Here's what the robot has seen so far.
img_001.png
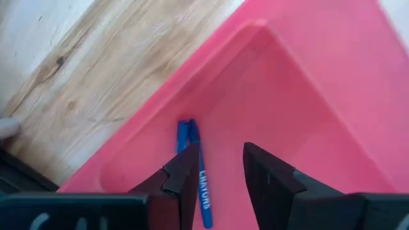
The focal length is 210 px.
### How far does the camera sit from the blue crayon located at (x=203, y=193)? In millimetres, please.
156 millimeters

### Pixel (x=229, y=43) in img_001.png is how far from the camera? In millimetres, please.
141 millimeters

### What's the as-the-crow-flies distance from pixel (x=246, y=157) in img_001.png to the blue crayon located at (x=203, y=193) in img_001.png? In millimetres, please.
74 millimeters

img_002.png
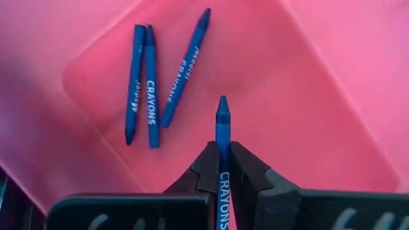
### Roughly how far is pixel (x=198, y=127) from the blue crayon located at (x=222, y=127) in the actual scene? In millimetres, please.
62 millimeters

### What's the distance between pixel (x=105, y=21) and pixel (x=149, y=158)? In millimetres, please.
108 millimeters

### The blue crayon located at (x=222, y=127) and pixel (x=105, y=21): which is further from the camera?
pixel (x=105, y=21)

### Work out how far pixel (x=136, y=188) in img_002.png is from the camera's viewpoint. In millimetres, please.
170 millimeters

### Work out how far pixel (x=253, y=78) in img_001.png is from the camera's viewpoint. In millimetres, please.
149 millimeters

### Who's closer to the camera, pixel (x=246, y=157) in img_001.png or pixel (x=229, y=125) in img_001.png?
pixel (x=246, y=157) in img_001.png

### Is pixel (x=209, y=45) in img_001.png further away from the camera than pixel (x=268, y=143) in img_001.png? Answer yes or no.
no

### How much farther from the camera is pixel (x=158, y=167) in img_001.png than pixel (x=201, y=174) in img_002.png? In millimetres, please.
85 millimeters

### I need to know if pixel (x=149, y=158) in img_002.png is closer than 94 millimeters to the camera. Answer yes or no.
no

